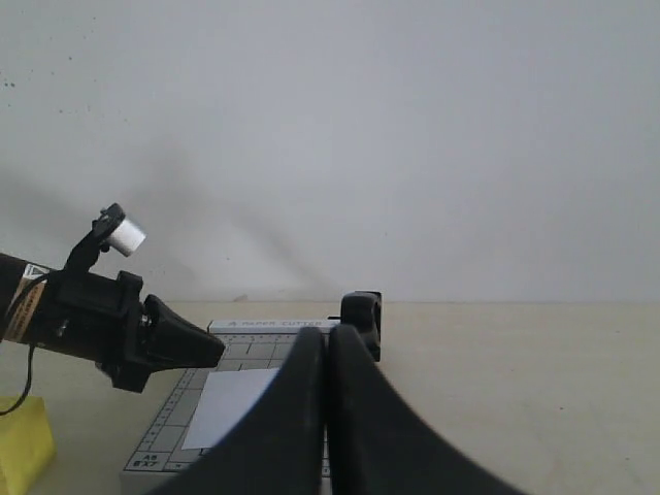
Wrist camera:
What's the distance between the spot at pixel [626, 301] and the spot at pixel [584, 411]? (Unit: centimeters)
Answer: 26.3 cm.
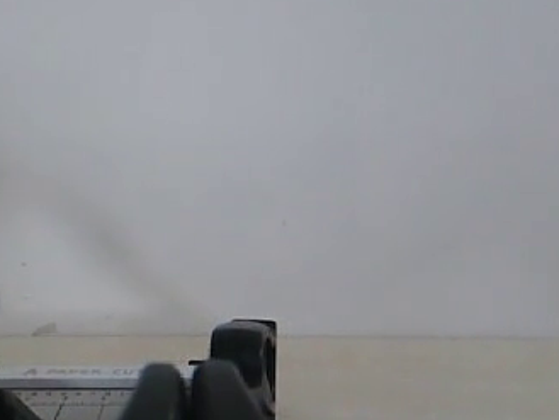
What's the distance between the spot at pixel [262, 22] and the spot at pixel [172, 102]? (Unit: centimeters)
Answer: 9.2 cm.
